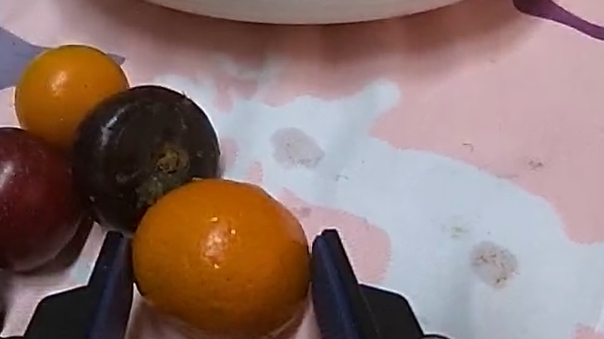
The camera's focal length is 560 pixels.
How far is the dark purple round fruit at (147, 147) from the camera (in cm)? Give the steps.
Real size ≈ 4.0 cm
Edge pixels: (78, 193), (203, 111)
Apparent size = sqrt((203 - 78)^2 + (193 - 111)^2) = 149 px
Depth = focal length * real size / apparent size = 560 * 4.0 / 149 = 15.0 cm
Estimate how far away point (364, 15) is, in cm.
16.7
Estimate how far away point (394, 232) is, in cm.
14.2
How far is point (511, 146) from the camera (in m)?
0.152
